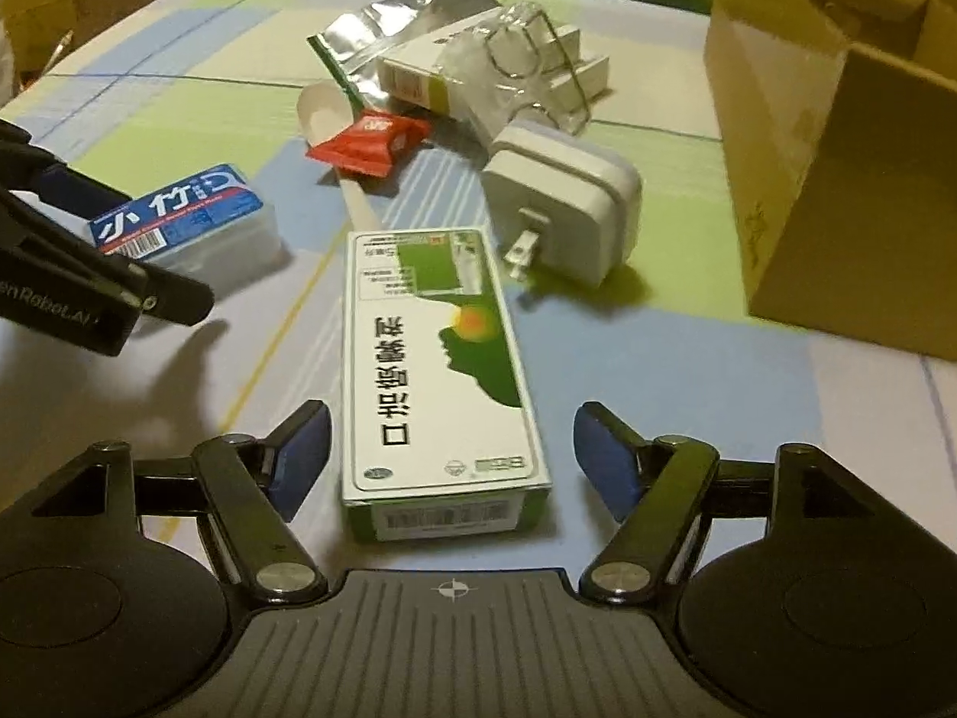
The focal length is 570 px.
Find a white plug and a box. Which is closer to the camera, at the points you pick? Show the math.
White plug: at (561, 196), depth ~ 20.5 cm
Box: at (443, 452), depth ~ 14.9 cm
Depths: 14.9 < 20.5
Answer: box
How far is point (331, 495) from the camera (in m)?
0.172
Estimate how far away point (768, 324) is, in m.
0.228
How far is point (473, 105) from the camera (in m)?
0.289
